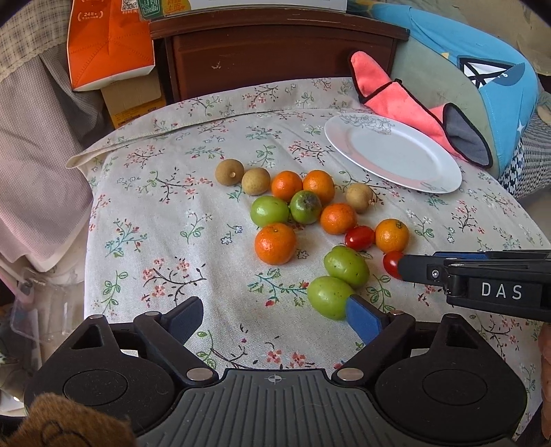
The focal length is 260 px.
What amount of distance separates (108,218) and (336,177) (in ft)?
0.835

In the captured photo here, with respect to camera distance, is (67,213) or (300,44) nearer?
(300,44)

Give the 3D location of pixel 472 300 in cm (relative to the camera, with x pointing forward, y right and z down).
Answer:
(9.5, 9.5, 3.0)

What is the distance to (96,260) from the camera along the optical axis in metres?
0.202

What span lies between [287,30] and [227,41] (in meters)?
0.102

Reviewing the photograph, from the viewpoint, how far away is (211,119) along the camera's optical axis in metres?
0.356

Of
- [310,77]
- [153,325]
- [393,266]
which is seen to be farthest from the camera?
[310,77]

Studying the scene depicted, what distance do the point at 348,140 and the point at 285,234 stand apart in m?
0.203

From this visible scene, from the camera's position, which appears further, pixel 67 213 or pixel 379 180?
pixel 67 213

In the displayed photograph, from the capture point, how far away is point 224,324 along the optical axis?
0.171 m

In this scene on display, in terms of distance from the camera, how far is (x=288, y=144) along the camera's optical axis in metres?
0.313

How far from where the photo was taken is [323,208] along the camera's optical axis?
0.236m

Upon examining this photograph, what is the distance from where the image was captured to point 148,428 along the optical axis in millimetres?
38

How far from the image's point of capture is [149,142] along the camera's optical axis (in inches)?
12.62

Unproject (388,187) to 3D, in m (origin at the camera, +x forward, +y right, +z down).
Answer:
(0.266, 0.126, -0.056)

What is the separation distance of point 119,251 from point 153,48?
38.0cm

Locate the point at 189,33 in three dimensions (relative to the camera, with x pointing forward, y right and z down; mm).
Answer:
(275, -128, -302)

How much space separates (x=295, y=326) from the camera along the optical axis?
17.2cm

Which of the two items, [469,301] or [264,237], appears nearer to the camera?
[469,301]

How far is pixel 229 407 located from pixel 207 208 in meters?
0.212

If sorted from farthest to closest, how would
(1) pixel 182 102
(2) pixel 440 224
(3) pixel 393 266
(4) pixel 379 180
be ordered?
(1) pixel 182 102, (4) pixel 379 180, (2) pixel 440 224, (3) pixel 393 266

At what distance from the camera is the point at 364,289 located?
0.191 m

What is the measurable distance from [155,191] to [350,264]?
21.5 centimetres
